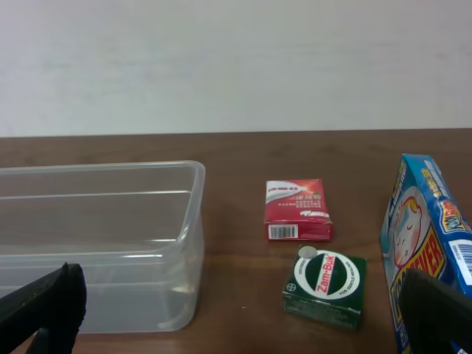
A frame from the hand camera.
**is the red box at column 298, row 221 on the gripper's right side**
yes

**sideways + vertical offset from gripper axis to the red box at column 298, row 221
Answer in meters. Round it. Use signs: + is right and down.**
[0.06, 0.11]

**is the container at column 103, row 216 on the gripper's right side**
no

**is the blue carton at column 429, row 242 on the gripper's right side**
yes

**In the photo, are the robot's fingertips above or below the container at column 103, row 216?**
below

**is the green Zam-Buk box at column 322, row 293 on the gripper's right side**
yes

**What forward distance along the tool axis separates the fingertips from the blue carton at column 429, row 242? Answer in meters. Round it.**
0.11

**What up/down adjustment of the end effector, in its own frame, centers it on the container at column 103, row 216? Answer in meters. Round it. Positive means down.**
0.12

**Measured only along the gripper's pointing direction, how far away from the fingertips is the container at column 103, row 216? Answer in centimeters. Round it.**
23

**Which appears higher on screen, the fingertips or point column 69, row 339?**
the fingertips

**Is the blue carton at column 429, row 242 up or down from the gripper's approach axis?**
down

